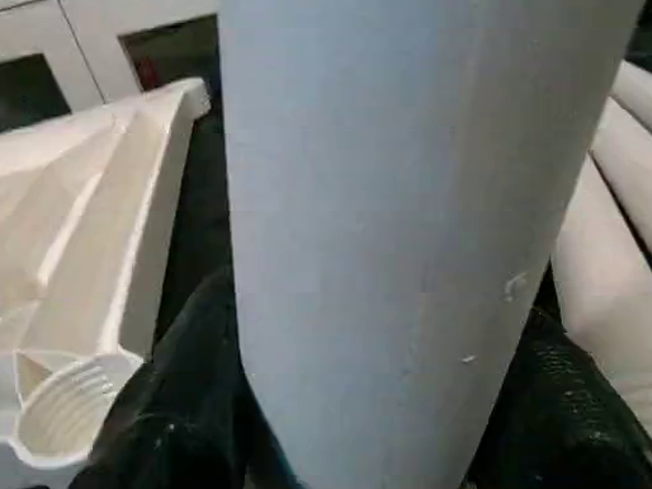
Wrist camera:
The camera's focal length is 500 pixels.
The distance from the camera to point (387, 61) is 4.2 cm.
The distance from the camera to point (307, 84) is 4.5 cm.
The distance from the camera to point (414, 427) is 6.2 cm.
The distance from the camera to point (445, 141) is 4.5 cm.
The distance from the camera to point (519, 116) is 4.6 cm.
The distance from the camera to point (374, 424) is 6.1 cm.
